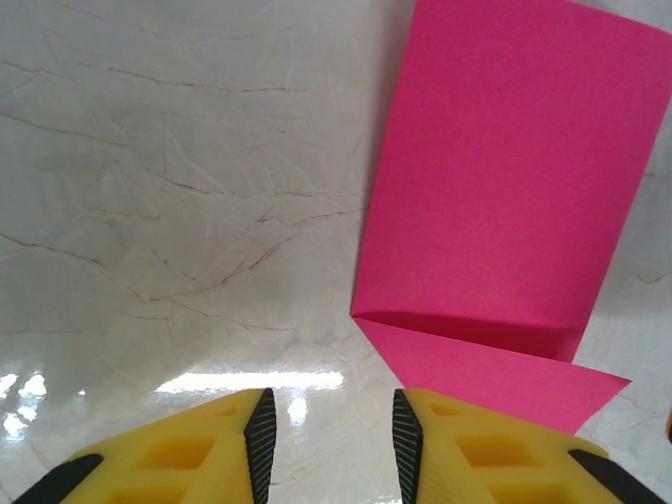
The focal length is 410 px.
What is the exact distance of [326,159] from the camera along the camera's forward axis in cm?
11.1

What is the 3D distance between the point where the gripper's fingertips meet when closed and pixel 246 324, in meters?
0.034

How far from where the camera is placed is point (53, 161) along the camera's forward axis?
0.085 meters

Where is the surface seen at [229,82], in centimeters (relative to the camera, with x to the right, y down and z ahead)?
(-2.4, -4.0, 9.6)

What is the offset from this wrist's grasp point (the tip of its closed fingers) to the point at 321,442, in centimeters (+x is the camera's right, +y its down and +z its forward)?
(-0.3, 2.5, 3.8)

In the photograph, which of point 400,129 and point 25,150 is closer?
point 25,150

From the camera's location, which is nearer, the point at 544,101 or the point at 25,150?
the point at 25,150

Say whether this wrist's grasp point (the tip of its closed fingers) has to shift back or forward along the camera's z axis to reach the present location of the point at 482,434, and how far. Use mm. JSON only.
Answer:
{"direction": "back", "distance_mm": 22}

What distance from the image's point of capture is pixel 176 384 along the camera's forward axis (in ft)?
0.349

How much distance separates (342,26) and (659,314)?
211 mm

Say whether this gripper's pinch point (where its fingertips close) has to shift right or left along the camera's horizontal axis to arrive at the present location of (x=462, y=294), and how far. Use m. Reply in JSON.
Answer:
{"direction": "right", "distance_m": 0.042}

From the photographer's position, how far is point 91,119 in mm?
86

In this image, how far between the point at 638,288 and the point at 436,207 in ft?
0.443

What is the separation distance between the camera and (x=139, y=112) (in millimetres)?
90

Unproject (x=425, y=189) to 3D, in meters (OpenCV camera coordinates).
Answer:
(0.028, -0.019, 0.122)

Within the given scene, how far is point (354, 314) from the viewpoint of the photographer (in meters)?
0.125

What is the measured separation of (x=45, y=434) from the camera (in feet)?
0.312

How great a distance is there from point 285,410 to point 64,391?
2.26 inches

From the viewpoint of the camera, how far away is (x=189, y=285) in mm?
102

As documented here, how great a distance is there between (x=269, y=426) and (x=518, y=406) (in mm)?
96

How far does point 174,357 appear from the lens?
4.11 inches

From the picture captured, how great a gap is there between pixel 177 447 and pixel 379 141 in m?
0.089

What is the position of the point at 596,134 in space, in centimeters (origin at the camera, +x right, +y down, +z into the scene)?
(8.7, -3.9, 13.4)

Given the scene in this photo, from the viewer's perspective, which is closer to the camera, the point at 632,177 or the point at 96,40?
the point at 96,40

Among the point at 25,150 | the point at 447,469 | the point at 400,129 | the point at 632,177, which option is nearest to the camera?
the point at 447,469

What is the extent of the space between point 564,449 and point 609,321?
153 mm

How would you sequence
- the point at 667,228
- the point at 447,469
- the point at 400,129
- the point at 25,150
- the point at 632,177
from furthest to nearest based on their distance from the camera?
the point at 667,228 → the point at 632,177 → the point at 400,129 → the point at 25,150 → the point at 447,469
